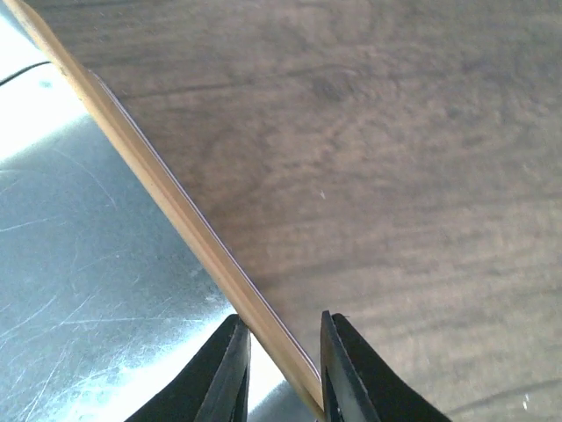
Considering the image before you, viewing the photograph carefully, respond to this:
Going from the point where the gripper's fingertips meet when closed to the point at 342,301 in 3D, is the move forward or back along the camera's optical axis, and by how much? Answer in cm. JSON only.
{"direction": "forward", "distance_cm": 5.1}

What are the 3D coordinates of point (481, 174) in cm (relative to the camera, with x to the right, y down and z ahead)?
(9.3, -1.7, 15.6)

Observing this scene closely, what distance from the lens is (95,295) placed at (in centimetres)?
13.3

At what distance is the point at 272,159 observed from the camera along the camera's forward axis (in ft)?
0.474

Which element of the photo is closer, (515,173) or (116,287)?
(116,287)

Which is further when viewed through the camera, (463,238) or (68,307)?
(463,238)

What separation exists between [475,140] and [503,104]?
23mm

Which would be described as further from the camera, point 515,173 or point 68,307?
point 515,173

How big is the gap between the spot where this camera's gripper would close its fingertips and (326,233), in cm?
6.0

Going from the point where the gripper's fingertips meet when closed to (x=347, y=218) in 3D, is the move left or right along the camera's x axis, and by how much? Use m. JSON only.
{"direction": "right", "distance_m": 0.028}

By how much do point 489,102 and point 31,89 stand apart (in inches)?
7.72

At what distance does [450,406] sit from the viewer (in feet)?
0.495

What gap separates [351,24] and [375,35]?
0.012 meters

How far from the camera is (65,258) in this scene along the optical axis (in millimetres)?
132

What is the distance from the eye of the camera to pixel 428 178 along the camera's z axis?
6.01 inches

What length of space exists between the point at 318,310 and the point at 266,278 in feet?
0.086

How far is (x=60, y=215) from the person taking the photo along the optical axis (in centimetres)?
13.2

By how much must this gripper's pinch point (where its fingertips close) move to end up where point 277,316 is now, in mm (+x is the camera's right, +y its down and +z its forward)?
(-3, 10, 47)

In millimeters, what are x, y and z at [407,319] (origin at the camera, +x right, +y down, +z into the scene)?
(56, 48, 150)

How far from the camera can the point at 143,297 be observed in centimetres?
13.5

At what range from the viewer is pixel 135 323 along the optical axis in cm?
13.4

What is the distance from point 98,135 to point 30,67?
37 millimetres

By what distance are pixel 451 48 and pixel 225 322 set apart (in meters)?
0.155

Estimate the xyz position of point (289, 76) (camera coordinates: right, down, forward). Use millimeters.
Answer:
(4, -58, 146)

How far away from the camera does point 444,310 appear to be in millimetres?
152
